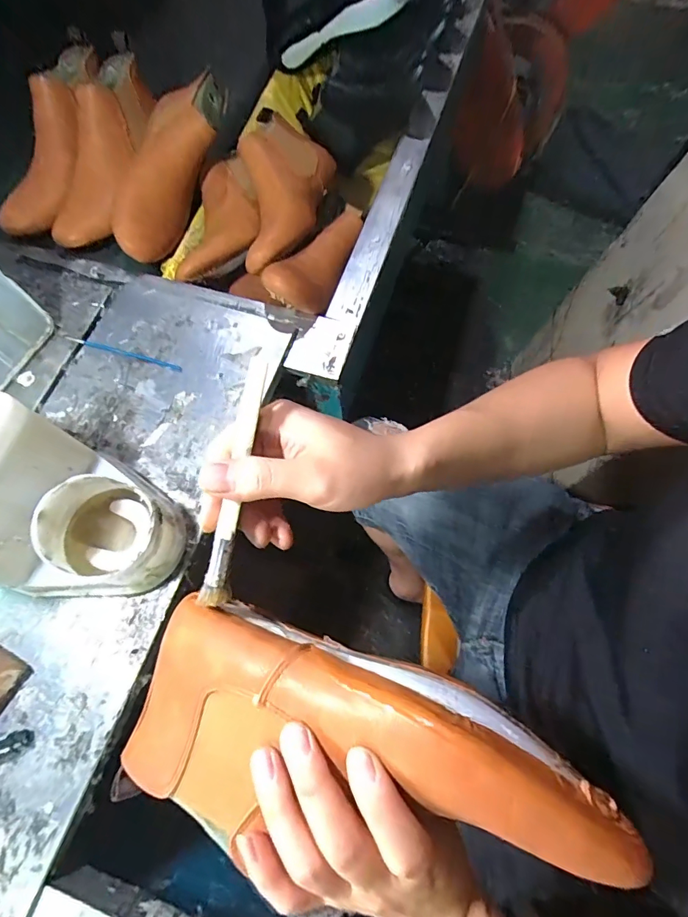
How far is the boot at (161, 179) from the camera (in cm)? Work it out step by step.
Edges: (207, 71), (142, 263)
Actual span ≈ 26.8 cm
Span in pixels = √((207 - 142)² + (263 - 71)²) = 203 px
Focal length ≈ 430 px
Depth = focal length · actual span / span in pixels = 430 · 26.8 / 203 = 56.8 cm
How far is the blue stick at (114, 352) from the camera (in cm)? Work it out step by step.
Edges: (63, 336), (182, 370)
Actual span ≈ 14.7 cm
Span in pixels = √((182 - 63)² + (370 - 336)²) = 124 px
Depth = focal length · actual span / span in pixels = 430 · 14.7 / 124 = 51.0 cm
